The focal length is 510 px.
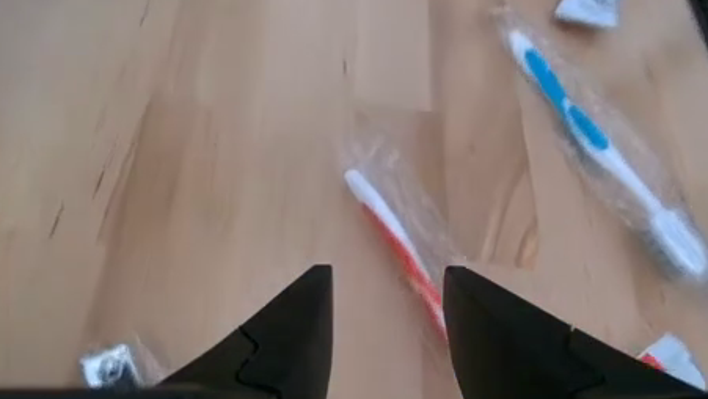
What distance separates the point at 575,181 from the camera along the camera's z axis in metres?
0.262

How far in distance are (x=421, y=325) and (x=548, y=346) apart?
0.461ft

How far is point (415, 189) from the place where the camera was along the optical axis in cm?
23.7

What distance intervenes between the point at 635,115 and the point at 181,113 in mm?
252

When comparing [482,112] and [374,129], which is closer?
[374,129]

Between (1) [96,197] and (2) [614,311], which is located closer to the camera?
(1) [96,197]

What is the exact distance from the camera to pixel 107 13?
24.2 centimetres

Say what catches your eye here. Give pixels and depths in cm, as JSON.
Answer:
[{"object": "red toothbrush", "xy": [399, 250], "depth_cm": 21.0}]

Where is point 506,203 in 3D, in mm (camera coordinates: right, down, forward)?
(73, 2, 245)

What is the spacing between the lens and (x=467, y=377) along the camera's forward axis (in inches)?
3.57

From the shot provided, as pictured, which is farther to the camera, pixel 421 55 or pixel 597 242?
pixel 421 55

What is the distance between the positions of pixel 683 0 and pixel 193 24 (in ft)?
1.127

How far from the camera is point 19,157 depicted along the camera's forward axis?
19.8 cm

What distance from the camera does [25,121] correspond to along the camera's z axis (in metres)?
0.206

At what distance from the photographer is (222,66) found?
24.3 centimetres

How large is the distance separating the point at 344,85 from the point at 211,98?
0.066 metres

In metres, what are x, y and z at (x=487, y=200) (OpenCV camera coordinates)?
(0.063, 0.000, 0.244)

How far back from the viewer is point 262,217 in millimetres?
212
